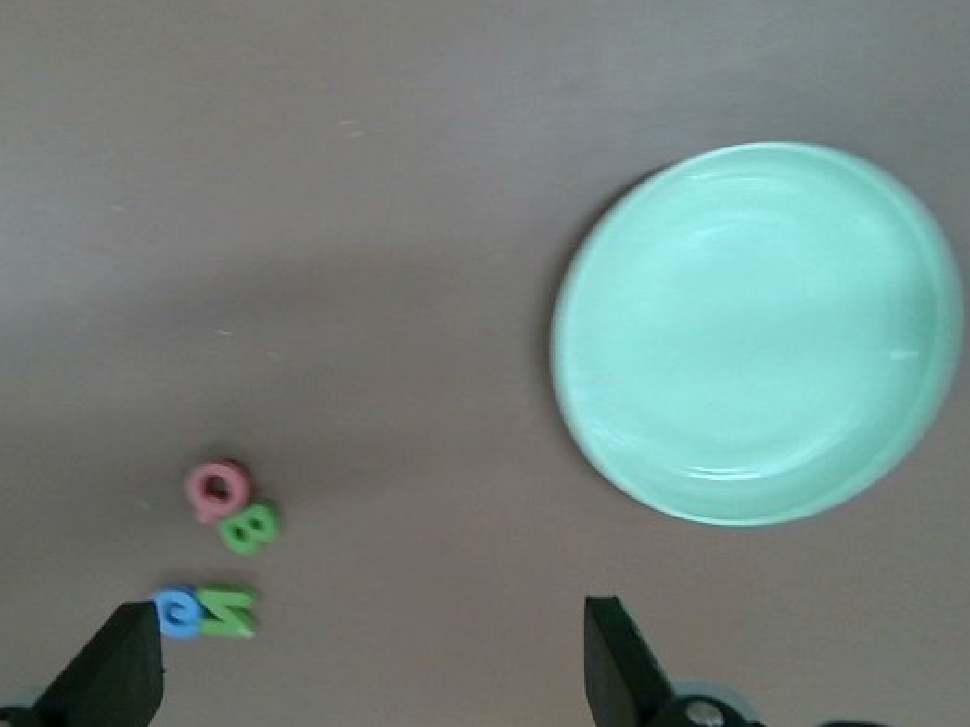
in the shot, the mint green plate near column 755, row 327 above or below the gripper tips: above
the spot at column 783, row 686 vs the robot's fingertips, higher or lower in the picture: lower
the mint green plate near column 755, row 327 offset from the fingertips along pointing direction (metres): 0.223
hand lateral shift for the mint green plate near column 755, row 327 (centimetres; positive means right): 19.2
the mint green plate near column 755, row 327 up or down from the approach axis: up
